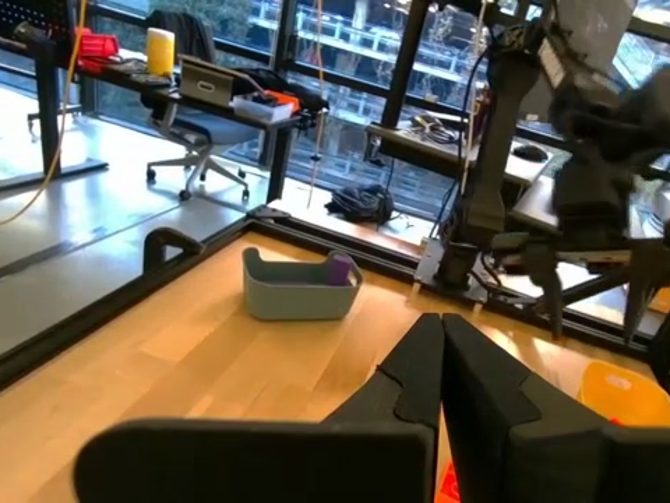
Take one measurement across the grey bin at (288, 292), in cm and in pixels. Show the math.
Physical size ≈ 15.2 cm
Edges: (244, 283), (362, 283)
Size in pixels = 362 − 244 = 118 px
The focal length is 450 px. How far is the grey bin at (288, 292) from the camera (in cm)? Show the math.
Depth = focal length × physical size ÷ size in pixels = 450 × 15.2 ÷ 118 = 58.0 cm
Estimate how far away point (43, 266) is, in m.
1.896
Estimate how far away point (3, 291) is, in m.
1.696
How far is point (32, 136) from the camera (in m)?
3.015
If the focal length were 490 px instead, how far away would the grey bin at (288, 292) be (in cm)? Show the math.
Depth = focal length × physical size ÷ size in pixels = 490 × 15.2 ÷ 118 = 63.1 cm
